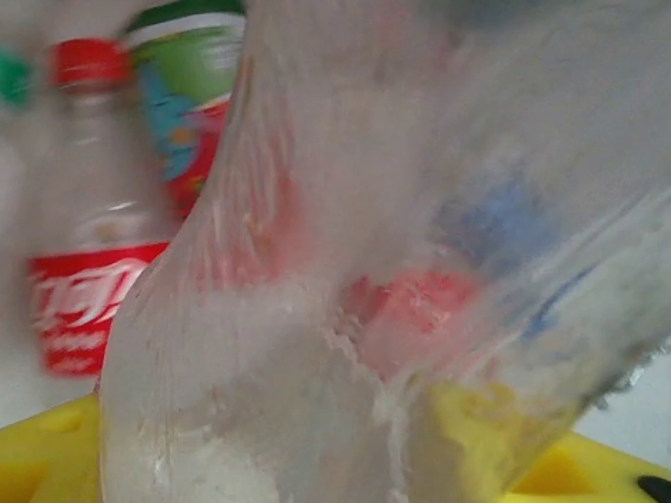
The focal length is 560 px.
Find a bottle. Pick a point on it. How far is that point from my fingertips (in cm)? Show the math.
Where the fingertips would meet: pixel (265, 422), depth ≈ 9.4 cm
Bottle: pixel (104, 222), depth ≈ 22.1 cm
Ahead = object depth − fingertip depth = 22.1 − 9.4 = 12.7 cm
Right of the fingertips ≈ -6.1 cm
Down from the fingertips ≈ -3.1 cm
Distance = √(ahead² + right² + down²) = √(12.7² + (-6.1)² + (-3.1)²) = 14.4 cm
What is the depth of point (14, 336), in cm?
24.0
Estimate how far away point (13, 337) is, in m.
0.24
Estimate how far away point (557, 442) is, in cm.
7.1
